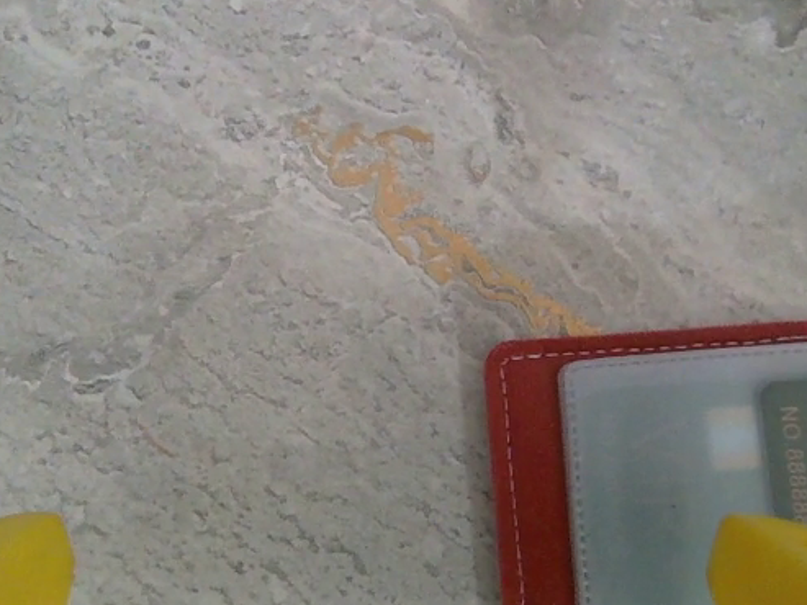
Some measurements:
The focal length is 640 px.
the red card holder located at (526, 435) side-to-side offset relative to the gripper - right 1.0 in
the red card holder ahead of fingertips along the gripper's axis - 1.2 in
